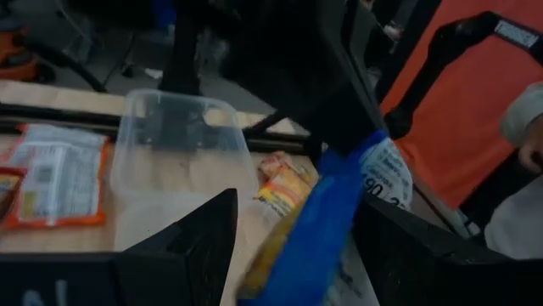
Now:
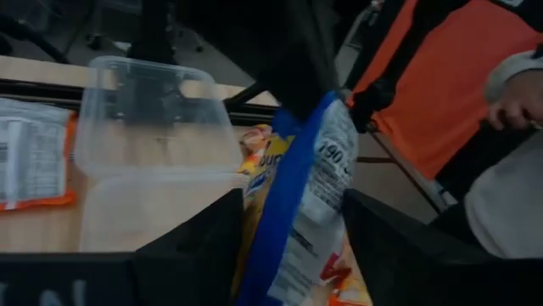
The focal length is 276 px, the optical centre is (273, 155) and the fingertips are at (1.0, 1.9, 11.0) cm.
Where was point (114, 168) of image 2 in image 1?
[142, 191]
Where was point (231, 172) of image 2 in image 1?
[248, 197]
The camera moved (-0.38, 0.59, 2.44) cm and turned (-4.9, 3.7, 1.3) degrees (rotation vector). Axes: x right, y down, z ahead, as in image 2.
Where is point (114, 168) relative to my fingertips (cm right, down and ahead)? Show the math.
Match in image 1: (142, 191)
Lens distortion: small
Corrected for the turn = (142, 191) rotated by (4.9, -3.7, -1.3) degrees = (121, 171)
Parallax in x = 121 - 114 = 7 px, too small to triangulate
Depth ≈ 29.2 cm
Right of the camera ≈ -17.0 cm
Down from the camera ≈ 1.4 cm
From the fingertips = (right, down, depth) - fingertips = (-17.0, 1.4, 29.2) - (1.0, 1.9, 11.0) = (-18.0, -0.5, 18.2) cm
Would the fingertips close on that exact spot? no
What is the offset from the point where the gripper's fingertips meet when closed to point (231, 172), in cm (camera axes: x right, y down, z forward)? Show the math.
Match in image 1: (248, 197)
Lens distortion: small
Corrected for the turn = (248, 197) rotated by (4.9, -3.7, -1.3) degrees = (231, 174)
Parallax in y = 174 - 172 = 2 px, too small to triangulate
Depth ≈ 34.9 cm
Right of the camera = (x - centre x) × depth / focal length = (231 - 273) × 34.9 / 276 = -5.3 cm
Down from the camera = (y - centre y) × depth / focal length = (172 - 155) × 34.9 / 276 = 2.1 cm
From the fingertips = (right, down, depth) - fingertips = (-5.3, 2.1, 34.9) - (1.0, 1.9, 11.0) = (-6.3, 0.2, 23.9) cm
Would the fingertips close on that exact spot? no
